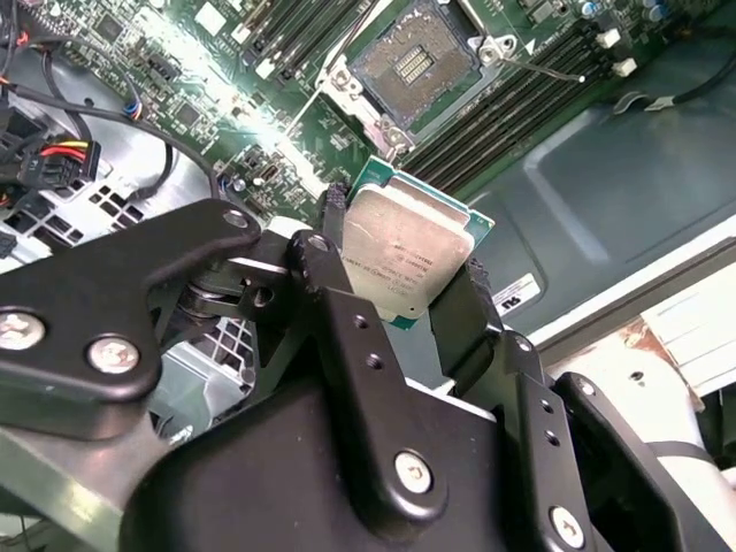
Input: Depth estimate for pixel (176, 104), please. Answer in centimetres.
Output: 27.7 centimetres, roughly.
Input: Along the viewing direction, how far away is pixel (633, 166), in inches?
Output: Close to 8.9 inches.
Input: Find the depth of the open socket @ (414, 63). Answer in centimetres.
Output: Roughly 26.2 centimetres.
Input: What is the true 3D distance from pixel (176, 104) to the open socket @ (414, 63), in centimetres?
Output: 14.6 centimetres or so.
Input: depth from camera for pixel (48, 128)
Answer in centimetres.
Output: Somewhere near 25.2 centimetres.
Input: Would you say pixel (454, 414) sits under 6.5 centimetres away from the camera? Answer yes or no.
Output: no
